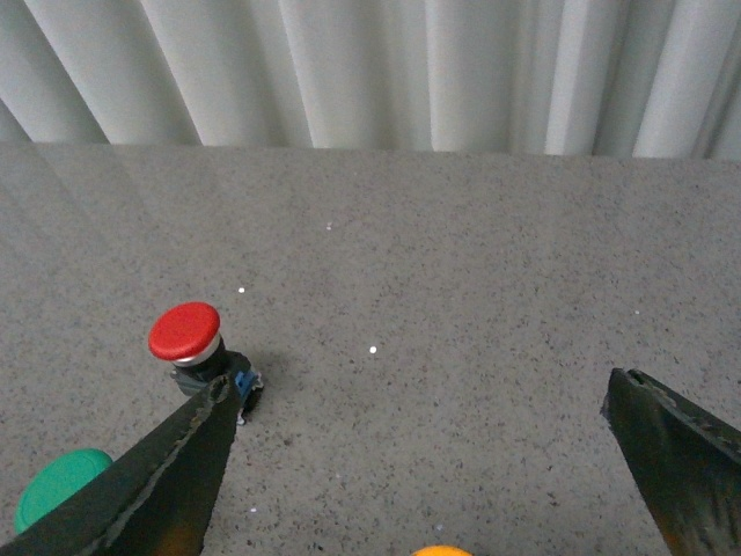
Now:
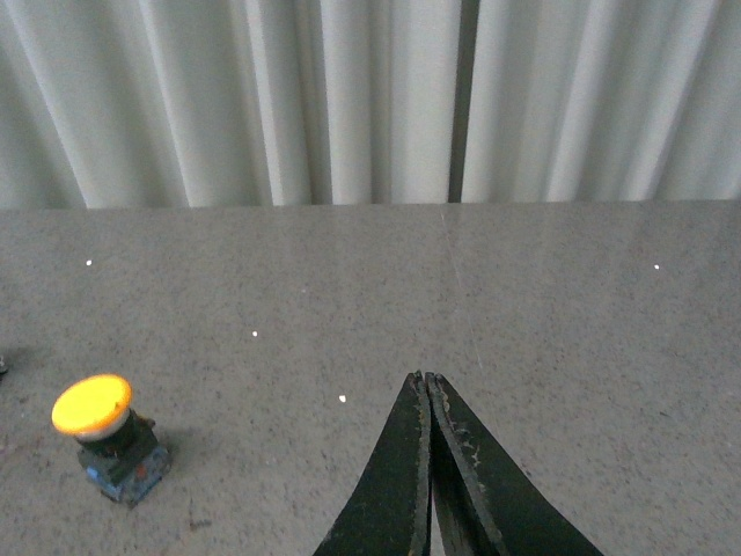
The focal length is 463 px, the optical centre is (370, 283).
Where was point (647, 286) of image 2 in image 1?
out of view
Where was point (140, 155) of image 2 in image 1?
[365, 66]
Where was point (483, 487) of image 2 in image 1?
on the gripper
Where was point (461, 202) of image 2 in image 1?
out of view
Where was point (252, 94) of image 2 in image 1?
out of view
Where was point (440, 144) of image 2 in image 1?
out of view
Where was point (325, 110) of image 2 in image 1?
out of view
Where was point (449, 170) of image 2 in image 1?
out of view
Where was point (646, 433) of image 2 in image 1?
out of view
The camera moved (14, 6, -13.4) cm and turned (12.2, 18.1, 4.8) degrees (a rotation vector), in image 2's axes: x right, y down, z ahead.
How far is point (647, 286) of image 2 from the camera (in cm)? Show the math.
Same point in image 1: out of view, so can't triangulate
Depth ≈ 48.8 cm
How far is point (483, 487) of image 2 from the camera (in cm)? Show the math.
Same point in image 1: it moves with the camera, so can't triangulate
Depth ≈ 6.5 cm
